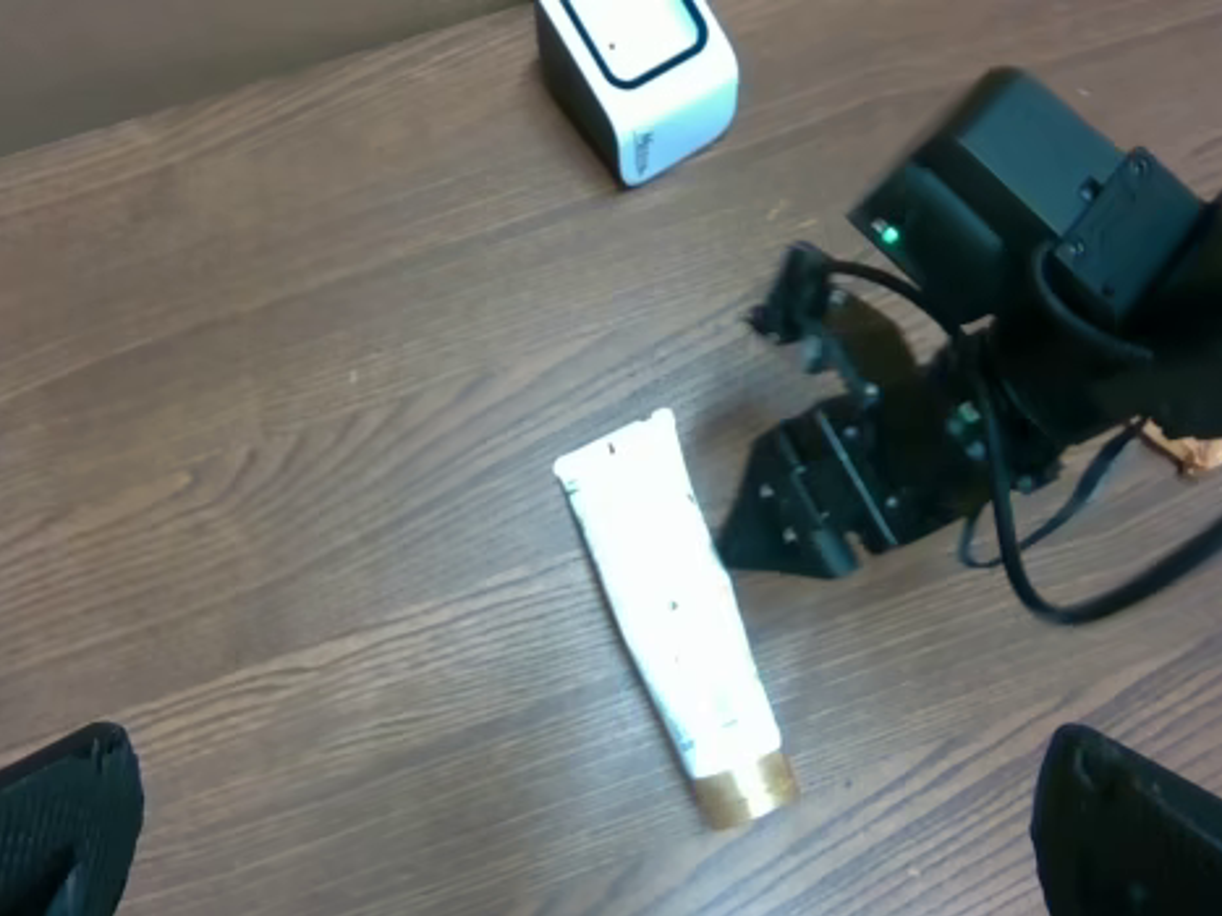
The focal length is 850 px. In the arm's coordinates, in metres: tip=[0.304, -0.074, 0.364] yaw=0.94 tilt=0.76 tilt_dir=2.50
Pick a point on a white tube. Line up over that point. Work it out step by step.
White tube: pixel (626, 482)
Going straight down, the gripper lands at: (560, 746)
Offset right in the picture ≈ 0.034 m
Offset up in the picture ≈ 0.143 m
Picture right, in the arm's axes = (cos(yaw), sin(yaw)) = (cos(0.94), sin(0.94)) = (0.590, 0.808)
Picture up, in the arm's axes = (-sin(yaw), cos(yaw)) = (-0.808, 0.590)
Move = offset right * picture right + offset up * picture up = 0.034 * (0.590, 0.808) + 0.143 * (-0.808, 0.590) = (-0.095, 0.112) m
New position = tip + move = (0.304, -0.074) + (-0.095, 0.112) = (0.209, 0.038) m
Length of the move = sqrt((-0.095)^2 + 0.112^2) = 0.147 m
Lined up to begin with (within 0.02 m)? 0.147 >= 0.02, so no
